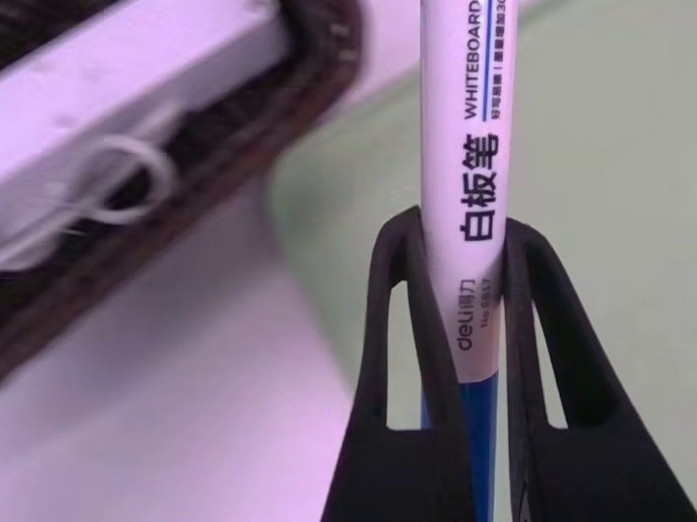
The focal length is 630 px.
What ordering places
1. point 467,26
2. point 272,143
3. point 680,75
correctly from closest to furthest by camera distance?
point 467,26, point 272,143, point 680,75

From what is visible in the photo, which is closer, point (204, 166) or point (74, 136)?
point (204, 166)

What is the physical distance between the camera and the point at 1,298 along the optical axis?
345 millimetres

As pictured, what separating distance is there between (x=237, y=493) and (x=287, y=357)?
0.250 feet

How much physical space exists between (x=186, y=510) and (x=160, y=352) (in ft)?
0.280

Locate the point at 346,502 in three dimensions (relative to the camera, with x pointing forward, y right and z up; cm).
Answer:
(6.6, 0.0, -2.5)

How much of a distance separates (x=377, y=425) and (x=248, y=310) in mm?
270

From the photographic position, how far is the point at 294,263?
0.333m

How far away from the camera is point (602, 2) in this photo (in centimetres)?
28.9

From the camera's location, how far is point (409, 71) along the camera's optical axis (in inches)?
12.39

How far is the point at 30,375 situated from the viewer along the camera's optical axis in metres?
0.378

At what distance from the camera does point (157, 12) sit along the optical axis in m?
0.291

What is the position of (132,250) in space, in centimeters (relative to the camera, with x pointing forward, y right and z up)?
(24.3, -7.9, 0.4)

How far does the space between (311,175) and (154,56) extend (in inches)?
3.57

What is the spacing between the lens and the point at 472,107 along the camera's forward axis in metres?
0.098

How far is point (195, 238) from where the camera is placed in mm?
351

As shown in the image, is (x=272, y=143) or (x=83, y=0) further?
(x=83, y=0)

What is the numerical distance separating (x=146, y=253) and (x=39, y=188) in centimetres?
9.4

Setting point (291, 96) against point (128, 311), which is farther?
point (128, 311)

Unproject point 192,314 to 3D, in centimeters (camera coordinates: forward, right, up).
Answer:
(35.0, -8.2, -2.9)

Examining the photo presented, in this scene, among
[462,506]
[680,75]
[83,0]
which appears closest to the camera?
[462,506]

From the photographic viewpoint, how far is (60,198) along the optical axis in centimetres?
30.7

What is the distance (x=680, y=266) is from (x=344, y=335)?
16.4cm
